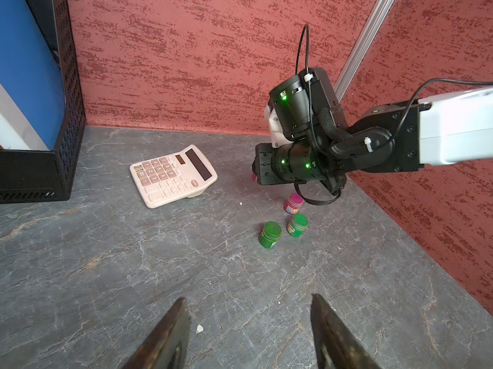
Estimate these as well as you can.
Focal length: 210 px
Question: From the camera, how far is the pink paint jar near (294, 202)?
A: 24.2cm B: 47.6cm
Answer: B

Question: The calculator near (170, 177) less wide than 7cm?
A: No B: Yes
Answer: A

Question: What distance is there between the calculator near (170, 177) and the pink paint jar near (294, 202)?
A: 56.8cm B: 26.8cm C: 6.0cm D: 12.6cm
Answer: B

Question: What's the camera's distance to the calculator near (170, 177)?
A: 42.6cm B: 72.4cm
Answer: A

